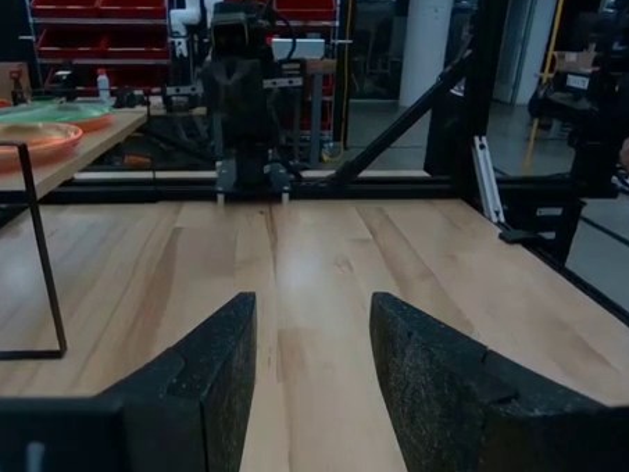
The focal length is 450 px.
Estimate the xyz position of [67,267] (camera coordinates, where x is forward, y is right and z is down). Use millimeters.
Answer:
(507, -291, 37)

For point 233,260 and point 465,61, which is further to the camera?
point 465,61

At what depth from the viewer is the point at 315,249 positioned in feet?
1.910

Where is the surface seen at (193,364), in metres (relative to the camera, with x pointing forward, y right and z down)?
(0.068, -0.019, 0.020)

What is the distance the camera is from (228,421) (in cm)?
7.1

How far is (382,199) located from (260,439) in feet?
1.774

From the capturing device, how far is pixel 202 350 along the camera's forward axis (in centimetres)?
7.3

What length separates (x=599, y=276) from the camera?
2.459 m

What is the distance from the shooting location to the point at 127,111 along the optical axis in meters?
0.645

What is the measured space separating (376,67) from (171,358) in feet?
15.917

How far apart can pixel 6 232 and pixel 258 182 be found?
1.247ft

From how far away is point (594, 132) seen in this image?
2.624 ft

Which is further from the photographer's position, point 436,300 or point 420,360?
point 436,300

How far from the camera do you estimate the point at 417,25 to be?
4410 mm

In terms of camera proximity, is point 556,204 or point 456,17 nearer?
point 556,204

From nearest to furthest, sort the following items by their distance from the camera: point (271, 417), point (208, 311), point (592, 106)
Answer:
point (271, 417), point (208, 311), point (592, 106)

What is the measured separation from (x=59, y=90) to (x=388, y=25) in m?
3.053

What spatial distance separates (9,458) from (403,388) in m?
0.069

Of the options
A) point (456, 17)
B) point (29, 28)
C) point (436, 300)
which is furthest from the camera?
point (456, 17)

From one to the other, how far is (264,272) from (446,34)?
180.35 inches

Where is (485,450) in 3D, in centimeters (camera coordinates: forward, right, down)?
(6.2, 2.3, 2.9)

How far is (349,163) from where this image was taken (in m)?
0.758

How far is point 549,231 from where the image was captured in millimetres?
829
